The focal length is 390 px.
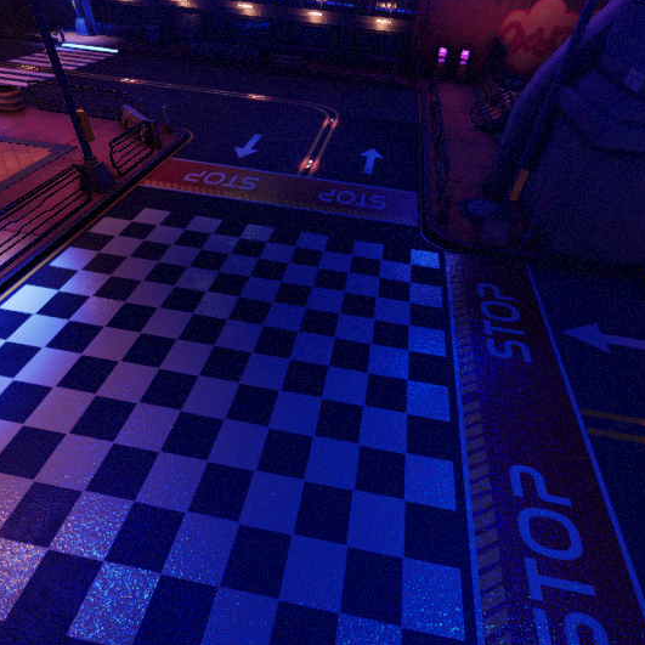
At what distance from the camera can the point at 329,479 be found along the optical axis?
7.06 meters

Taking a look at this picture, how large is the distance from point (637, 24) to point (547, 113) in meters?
3.72

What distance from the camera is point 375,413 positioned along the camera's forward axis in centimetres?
812

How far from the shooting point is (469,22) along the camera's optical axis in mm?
27077

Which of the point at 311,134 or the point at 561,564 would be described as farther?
the point at 311,134

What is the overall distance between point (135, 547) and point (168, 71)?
96.8ft

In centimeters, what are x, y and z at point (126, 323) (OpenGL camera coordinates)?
(-476, -4, -953)

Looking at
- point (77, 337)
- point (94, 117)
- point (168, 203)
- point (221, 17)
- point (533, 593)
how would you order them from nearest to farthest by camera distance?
point (533, 593), point (77, 337), point (168, 203), point (94, 117), point (221, 17)

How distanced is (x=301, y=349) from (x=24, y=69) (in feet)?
92.7

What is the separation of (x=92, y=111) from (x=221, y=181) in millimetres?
10324

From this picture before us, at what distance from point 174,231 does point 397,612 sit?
11.5 m

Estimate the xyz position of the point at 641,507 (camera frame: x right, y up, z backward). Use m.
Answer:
(5.87, -3.39, -7.03)

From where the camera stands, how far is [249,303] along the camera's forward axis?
10334 mm

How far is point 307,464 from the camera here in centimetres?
724

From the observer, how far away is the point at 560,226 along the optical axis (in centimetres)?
1181

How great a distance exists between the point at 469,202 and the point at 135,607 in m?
15.0

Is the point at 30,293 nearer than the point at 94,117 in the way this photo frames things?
Yes

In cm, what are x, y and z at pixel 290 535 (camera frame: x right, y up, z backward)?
(-51, -350, -635)

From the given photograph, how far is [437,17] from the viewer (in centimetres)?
2720

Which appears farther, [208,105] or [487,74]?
[487,74]

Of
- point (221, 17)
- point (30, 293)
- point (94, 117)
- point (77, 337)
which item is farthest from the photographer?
point (221, 17)

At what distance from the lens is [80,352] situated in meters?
8.80

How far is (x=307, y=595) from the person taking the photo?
5.77m
